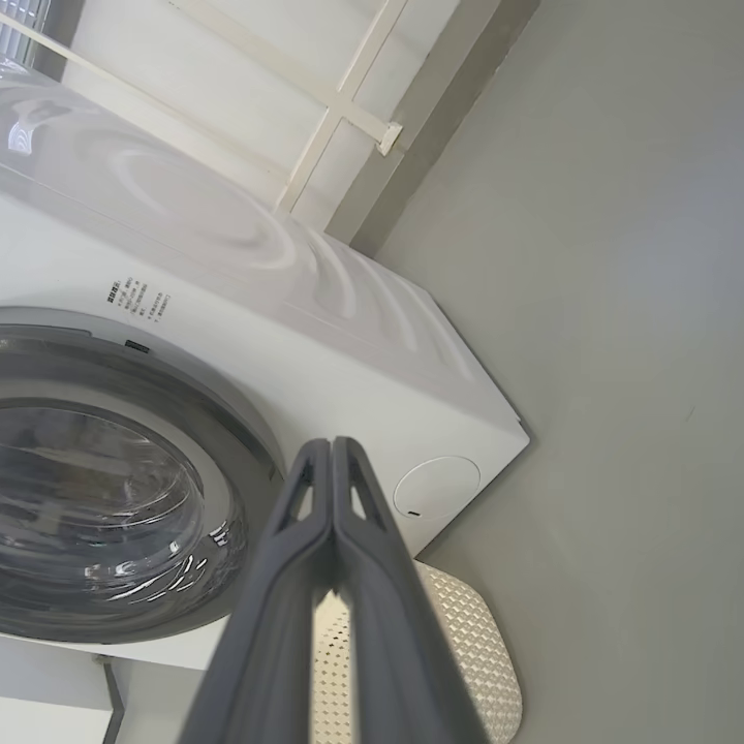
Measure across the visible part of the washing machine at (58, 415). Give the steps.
Real size ≈ 62.9 cm
Endpoints: (18, 635), (114, 116)
Size in the image = sqrt((114 - 18)^2 + (635 - 116)^2) = 528 px
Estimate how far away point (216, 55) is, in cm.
95.4
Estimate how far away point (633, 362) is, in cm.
49.7
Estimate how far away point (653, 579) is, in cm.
40.9
